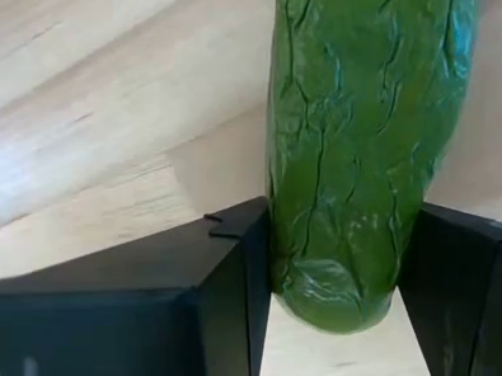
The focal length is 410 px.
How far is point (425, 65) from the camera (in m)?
0.074
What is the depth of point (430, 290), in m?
0.084
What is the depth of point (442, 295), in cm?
7.8
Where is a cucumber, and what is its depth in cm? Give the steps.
Pixel: (379, 109)
Edges: (268, 110), (454, 129)
Span in the image = sqrt((454 - 268)**2 + (129 - 110)**2) = 187 px
True span ~ 3.7 cm
Depth = focal length * true span / span in the image = 410 * 3.7 / 187 = 8.1 cm
